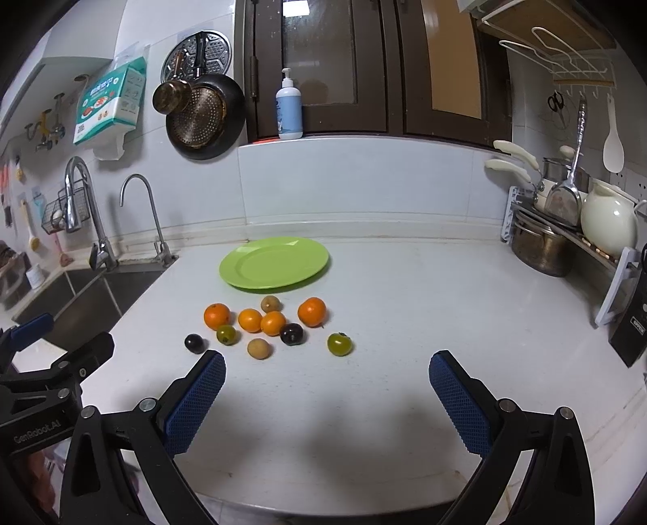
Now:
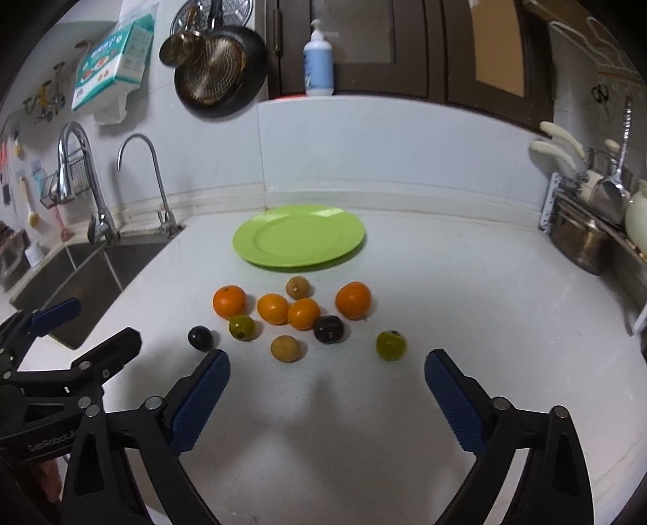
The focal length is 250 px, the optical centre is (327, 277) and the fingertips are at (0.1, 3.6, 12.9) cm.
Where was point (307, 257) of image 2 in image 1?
[279, 280]
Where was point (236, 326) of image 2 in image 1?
[222, 333]
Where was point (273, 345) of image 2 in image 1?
[249, 346]
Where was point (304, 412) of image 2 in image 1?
[270, 395]
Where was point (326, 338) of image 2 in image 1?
[289, 340]
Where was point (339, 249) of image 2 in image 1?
[306, 272]
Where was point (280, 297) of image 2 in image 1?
[255, 311]
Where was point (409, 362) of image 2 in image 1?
[354, 357]
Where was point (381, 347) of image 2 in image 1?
[331, 345]
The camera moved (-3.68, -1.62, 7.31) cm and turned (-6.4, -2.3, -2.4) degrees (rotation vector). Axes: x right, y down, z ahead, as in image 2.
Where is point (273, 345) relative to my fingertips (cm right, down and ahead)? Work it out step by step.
In image 1: (249, 346)
Lens distortion: too large to triangulate
Depth by eye ≈ 22.2 cm
Right of the camera ≈ -5.0 cm
Down from the camera ≈ 6.3 cm
Offset = (right, down, depth) − fingertips = (-5.0, 6.3, 22.2) − (0.1, 3.6, 12.9) = (-5.1, 2.7, 9.3) cm
Between the fingers? no
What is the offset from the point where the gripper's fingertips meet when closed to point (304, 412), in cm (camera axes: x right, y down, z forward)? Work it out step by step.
In image 1: (270, 395)
Lens distortion: large, but it has little effect on this depth
With the camera's turn undone = (270, 395) rotated by (6.4, 2.3, 2.4) degrees = (279, 360)
Parallax in y = 360 − 412 = -52 px
Pixels from centre = 360 − 277 = 83 px
Depth = (focal length × move down − pixels from centre × move ahead) / parallax = (250 × (-1.62) − 83 × 7.31) / (-52) = (-405 − 606.73) / (-52) = -1011.73 / (-52) = 19.5 cm
Right of the camera ≈ -2.0 cm
Down from the camera ≈ 11.9 cm
Offset = (right, down, depth) − fingertips = (-2.0, 11.9, 19.5) − (0.1, 3.6, 12.9) = (-2.1, 8.3, 6.6) cm
Between the fingers? no
